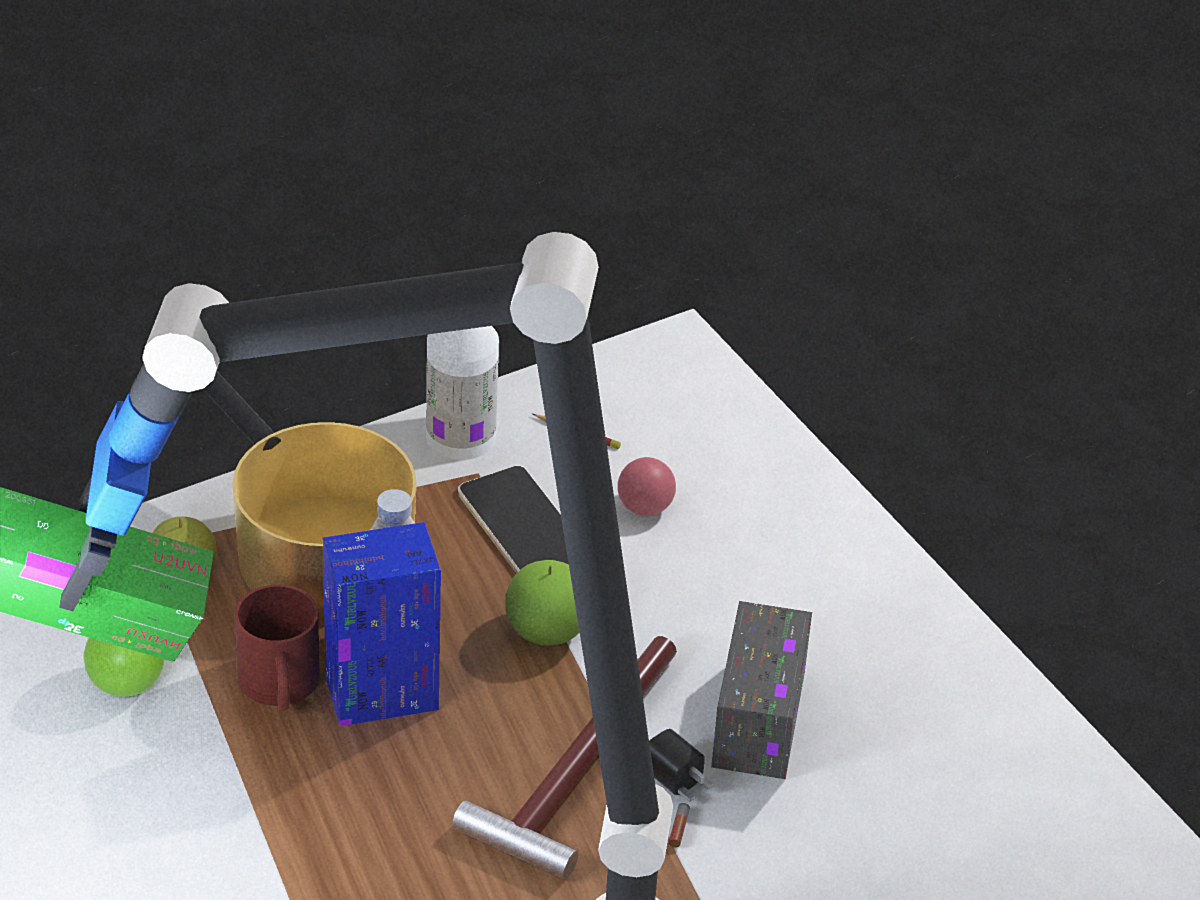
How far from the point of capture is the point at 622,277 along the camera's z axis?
466.9cm

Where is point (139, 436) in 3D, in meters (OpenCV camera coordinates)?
(-0.338, -0.010, 2.295)

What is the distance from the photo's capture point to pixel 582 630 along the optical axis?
2372mm

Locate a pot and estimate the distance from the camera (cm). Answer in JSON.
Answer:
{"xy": [304, 491], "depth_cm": 300.8}

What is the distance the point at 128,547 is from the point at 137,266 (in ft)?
7.446

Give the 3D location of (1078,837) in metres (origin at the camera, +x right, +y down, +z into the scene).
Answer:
(0.419, 0.340, 2.743)

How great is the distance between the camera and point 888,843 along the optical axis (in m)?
2.728

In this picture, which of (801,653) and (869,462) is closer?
(801,653)

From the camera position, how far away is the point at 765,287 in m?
4.667

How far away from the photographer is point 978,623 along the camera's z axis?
9.634 ft

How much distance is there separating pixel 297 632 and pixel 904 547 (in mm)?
595

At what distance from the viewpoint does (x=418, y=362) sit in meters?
4.502

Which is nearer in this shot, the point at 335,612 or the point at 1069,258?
the point at 335,612

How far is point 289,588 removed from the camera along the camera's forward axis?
2.815 metres

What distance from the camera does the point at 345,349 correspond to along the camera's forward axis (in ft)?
14.819

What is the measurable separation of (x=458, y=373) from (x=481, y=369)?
2.3cm

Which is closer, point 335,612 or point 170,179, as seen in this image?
point 335,612

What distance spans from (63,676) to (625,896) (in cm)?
59.8
